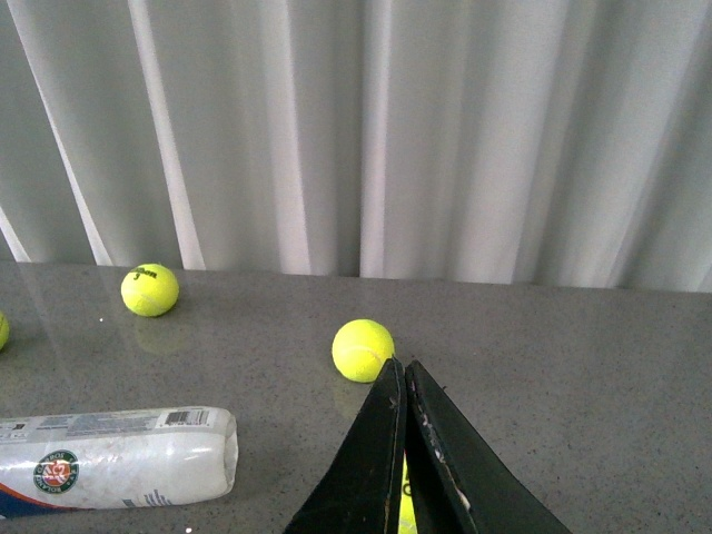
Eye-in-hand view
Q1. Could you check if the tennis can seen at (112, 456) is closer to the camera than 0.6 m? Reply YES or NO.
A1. YES

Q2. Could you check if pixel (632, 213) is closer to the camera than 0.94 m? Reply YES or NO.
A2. YES

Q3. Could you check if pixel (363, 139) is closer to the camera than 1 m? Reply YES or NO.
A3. YES

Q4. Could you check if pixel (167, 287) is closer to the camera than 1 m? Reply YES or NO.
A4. YES

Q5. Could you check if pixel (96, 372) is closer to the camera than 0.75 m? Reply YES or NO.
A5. YES

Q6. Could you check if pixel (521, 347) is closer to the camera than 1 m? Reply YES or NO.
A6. YES

